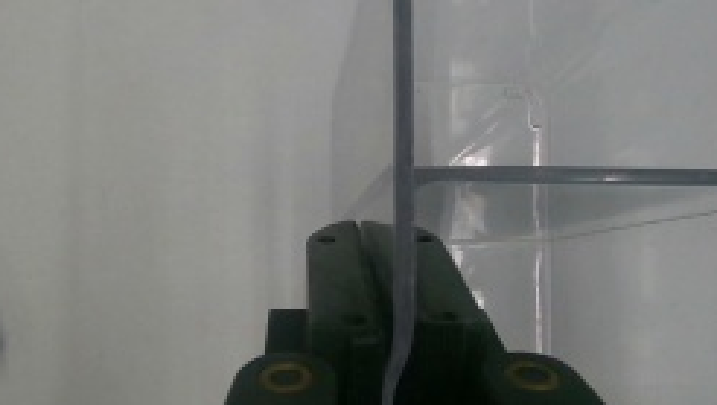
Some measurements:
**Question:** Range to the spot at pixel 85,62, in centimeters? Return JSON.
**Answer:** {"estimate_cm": 19.6}

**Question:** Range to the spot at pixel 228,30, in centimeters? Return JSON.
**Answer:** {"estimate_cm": 21.1}

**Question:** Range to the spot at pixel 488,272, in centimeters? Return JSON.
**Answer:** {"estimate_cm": 19.7}

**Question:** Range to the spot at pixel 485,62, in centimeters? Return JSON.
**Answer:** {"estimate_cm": 22.1}

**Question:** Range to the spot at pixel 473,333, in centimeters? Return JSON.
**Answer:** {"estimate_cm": 7.3}

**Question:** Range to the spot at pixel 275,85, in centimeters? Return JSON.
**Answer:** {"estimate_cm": 21.1}

